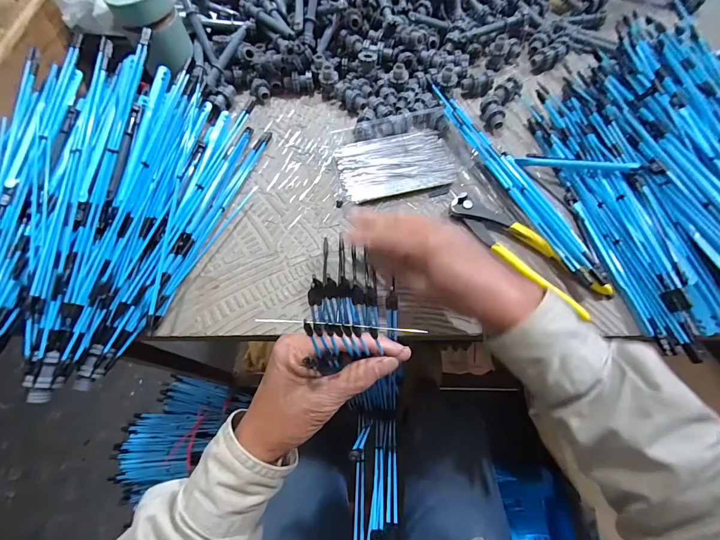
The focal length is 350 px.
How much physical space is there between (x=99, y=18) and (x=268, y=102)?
0.221 metres

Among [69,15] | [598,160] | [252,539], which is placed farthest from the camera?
[69,15]

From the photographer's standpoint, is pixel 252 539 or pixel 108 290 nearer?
pixel 252 539

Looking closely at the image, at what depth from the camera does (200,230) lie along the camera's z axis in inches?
14.36

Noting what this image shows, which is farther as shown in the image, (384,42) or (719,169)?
(384,42)

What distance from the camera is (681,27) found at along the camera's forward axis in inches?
15.57

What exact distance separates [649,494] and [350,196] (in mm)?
336

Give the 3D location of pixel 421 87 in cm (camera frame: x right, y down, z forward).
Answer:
(7.7, -22.8, 43.2)

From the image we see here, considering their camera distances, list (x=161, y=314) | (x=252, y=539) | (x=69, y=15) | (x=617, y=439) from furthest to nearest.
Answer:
(x=69, y=15)
(x=161, y=314)
(x=252, y=539)
(x=617, y=439)

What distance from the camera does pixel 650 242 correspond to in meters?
0.321

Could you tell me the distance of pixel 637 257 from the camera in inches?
12.80

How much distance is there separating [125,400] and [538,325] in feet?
3.870

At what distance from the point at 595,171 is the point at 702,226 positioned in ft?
0.339

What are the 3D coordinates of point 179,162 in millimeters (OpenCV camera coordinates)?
(-188, -112, 361)

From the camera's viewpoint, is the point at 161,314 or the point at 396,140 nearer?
the point at 161,314

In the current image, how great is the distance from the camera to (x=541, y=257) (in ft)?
1.145

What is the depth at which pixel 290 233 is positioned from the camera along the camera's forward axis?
0.372 meters

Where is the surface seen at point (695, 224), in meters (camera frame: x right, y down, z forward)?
(0.302, -0.041, 0.313)

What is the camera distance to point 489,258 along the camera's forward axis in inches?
11.51

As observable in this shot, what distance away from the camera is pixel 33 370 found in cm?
25.7

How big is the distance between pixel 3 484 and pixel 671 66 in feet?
5.131

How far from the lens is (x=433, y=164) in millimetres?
398

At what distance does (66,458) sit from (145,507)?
41.73 inches
